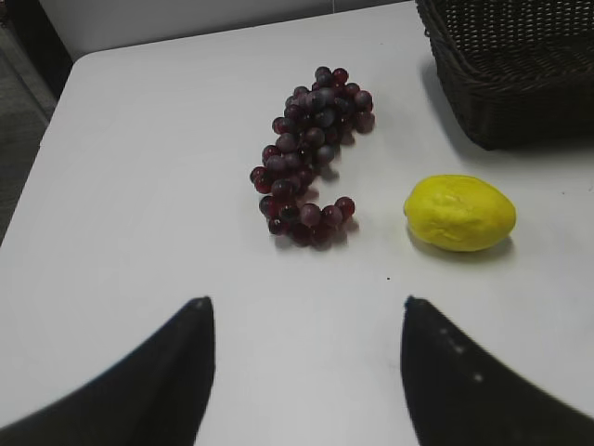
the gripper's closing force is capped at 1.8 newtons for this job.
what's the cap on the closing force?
the closing force is capped at 1.8 newtons.

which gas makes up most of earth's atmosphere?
nitrogen

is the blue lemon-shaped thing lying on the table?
yes, but it's yellow

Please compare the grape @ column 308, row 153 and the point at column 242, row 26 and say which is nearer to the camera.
grape @ column 308, row 153

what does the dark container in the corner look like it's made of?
it looks like woven wicker or a plastic imitation of it.

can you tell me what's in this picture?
a bunch of dark grapes, a yellow lemon-like fruit and part of a dark basket sit on a white table, with two blurry gripper fingers in front.

